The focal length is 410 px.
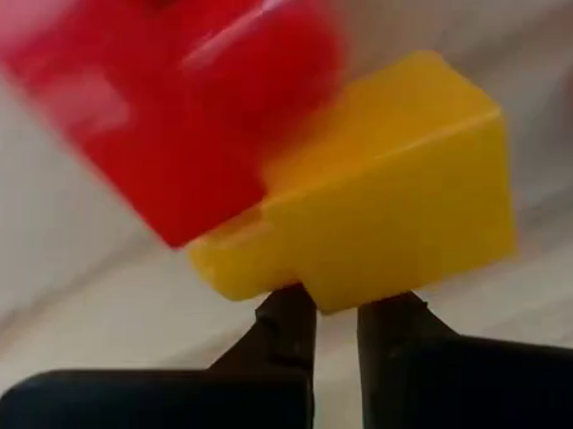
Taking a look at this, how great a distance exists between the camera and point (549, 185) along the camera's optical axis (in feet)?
0.37

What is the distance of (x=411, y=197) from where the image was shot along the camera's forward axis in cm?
7.0

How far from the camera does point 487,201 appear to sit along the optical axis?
0.07 metres

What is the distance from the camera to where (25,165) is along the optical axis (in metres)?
0.09

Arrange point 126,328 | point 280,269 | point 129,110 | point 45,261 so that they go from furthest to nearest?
point 126,328 → point 45,261 → point 280,269 → point 129,110

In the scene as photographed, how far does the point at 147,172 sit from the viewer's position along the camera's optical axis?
0.07 metres

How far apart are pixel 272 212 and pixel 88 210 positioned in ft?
0.19

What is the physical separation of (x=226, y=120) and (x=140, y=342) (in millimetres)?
105

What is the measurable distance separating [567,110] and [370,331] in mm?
70

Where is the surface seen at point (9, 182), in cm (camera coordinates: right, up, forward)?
(-6.8, 0.8, 9.5)

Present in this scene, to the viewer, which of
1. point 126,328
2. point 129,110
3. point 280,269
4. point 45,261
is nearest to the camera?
point 129,110

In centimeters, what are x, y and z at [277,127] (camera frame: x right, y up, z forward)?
(-0.2, 1.5, 6.8)

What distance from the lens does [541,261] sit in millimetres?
131

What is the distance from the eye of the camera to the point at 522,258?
130 millimetres

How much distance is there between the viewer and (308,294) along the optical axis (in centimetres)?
8.7

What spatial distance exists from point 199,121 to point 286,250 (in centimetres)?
3.0

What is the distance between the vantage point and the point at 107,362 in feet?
0.47

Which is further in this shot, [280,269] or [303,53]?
[280,269]

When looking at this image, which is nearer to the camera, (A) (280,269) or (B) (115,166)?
(B) (115,166)

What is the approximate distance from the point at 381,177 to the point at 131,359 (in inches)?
4.80

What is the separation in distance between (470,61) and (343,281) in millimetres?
54

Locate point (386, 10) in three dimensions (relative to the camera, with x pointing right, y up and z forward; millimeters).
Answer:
(19, 40, 80)

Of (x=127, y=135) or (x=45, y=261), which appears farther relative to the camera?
(x=45, y=261)
